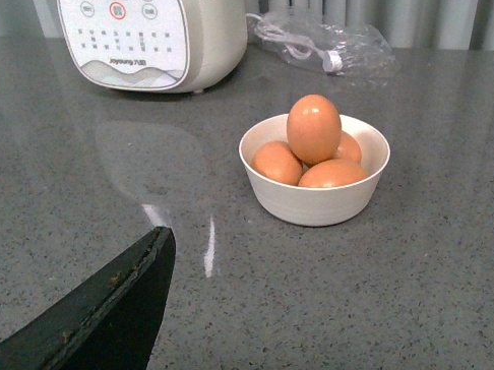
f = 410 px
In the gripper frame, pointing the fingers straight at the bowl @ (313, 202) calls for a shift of 0.2 centimetres to the right and 10.8 centimetres down.
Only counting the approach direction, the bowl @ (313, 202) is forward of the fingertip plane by 15.3 centimetres.
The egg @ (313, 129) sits 30.2 centimetres from the camera.
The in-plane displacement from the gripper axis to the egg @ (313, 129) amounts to 0.2 centimetres to the right and 7.0 centimetres down.
